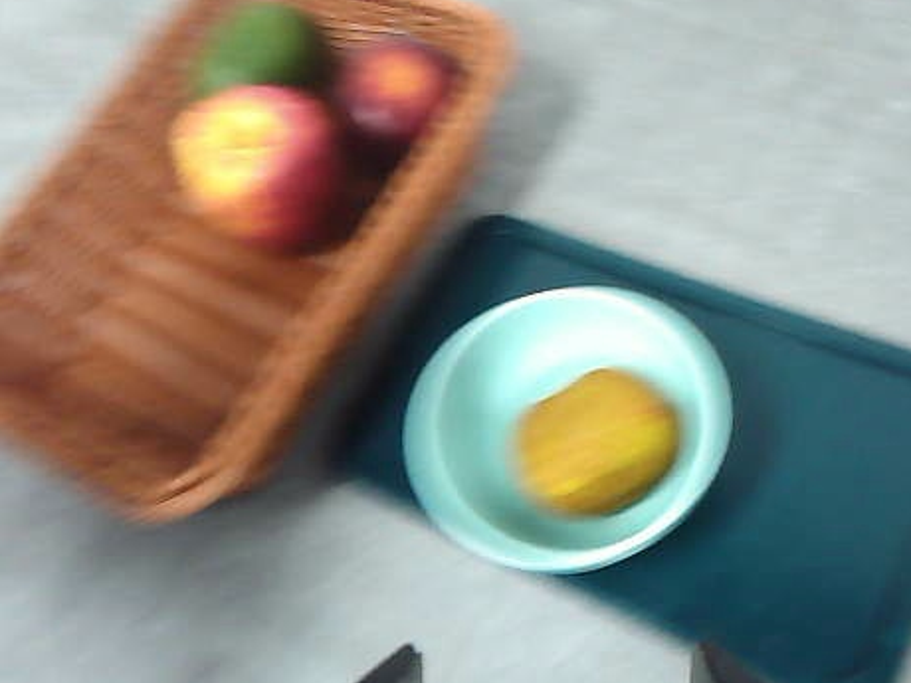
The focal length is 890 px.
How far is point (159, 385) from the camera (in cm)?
44.7
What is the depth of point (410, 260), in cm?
45.8
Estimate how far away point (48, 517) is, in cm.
43.9
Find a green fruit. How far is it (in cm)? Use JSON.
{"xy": [260, 46], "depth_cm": 44.0}
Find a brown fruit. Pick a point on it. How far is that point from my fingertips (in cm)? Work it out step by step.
Where the fingertips would meet: pixel (559, 672), depth: about 12.3 cm
Brown fruit: pixel (597, 442), depth: about 35.2 cm
Ahead = object depth - fingertip depth = 35.2 - 12.3 = 22.9 cm
Right of the fingertips: about 1.7 cm
Down from the fingertips: about -3.6 cm
Straight-line distance = sqrt(ahead^2 + right^2 + down^2) = sqrt(22.9^2 + 1.7^2 + (-3.6)^2) = 23.2 cm
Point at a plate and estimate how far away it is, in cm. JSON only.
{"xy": [854, 501], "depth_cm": 37.3}
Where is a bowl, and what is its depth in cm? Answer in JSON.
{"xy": [478, 412], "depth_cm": 38.4}
